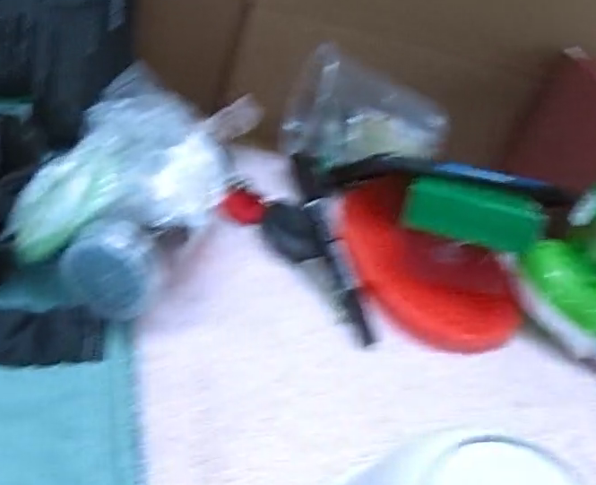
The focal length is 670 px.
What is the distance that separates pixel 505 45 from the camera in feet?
1.422

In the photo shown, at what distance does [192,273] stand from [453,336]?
12.8 centimetres

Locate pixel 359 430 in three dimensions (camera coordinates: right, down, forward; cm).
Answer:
(2.5, 7.5, 26.2)

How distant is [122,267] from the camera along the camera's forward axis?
261mm

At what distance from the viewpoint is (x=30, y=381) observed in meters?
0.242

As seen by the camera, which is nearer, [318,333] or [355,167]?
[318,333]

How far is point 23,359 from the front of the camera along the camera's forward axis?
250 mm

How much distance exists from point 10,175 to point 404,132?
0.217 meters

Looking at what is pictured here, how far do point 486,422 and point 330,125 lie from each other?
7.39 inches

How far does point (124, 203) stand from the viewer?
27.0 centimetres

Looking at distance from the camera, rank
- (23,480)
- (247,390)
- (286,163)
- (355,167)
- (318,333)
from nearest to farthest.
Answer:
(23,480), (247,390), (318,333), (355,167), (286,163)

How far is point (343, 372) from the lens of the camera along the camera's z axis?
286 mm

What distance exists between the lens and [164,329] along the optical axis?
28.1cm

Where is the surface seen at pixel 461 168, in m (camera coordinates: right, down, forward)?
(0.089, -0.042, 0.361)

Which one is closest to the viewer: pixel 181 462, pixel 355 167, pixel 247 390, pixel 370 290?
pixel 181 462

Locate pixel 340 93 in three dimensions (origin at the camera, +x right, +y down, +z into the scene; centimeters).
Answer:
(2.3, -8.5, 37.4)

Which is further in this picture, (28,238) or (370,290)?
(370,290)

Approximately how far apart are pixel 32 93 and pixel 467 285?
255mm

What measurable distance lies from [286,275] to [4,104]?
0.594 feet

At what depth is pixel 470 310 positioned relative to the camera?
0.332 meters

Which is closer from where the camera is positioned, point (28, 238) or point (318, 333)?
point (28, 238)

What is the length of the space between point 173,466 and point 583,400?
20.8 cm

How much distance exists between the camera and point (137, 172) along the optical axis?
10.96 inches
